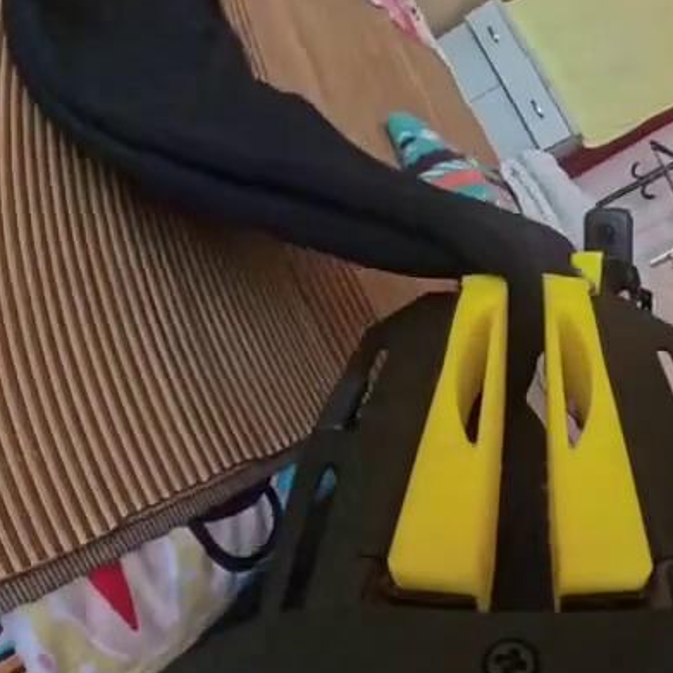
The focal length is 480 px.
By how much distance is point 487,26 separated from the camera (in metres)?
2.286

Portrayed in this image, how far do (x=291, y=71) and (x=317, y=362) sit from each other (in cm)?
44.5

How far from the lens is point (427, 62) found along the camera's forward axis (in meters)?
1.301

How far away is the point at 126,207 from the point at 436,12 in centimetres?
274.2

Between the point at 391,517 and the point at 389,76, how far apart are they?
1.086 meters

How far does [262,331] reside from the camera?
1.367ft

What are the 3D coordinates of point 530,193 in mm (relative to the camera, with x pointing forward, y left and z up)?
(1049, -446, 340)

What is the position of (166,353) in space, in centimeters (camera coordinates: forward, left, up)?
(33.6, 11.7, -1.3)

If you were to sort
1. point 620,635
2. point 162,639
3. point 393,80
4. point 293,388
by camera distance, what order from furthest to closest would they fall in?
point 393,80 > point 293,388 > point 162,639 > point 620,635

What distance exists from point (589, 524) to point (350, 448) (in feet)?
0.136

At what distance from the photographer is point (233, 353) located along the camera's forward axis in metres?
0.382

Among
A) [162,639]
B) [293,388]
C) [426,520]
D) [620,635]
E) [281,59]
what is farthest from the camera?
[281,59]

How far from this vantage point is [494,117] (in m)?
2.369

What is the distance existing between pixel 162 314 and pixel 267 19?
1.749ft

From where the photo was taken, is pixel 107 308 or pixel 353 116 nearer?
pixel 107 308

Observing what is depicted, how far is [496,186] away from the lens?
3.178 feet

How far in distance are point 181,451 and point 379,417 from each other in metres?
0.255

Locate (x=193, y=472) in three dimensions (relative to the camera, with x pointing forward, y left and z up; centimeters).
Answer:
(31.1, 9.4, -8.5)

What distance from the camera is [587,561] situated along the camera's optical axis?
0.058 meters

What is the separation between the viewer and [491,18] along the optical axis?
89.24 inches

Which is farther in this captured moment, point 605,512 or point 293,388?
point 293,388

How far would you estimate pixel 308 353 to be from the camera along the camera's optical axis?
448mm

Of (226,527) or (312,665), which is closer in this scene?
(312,665)
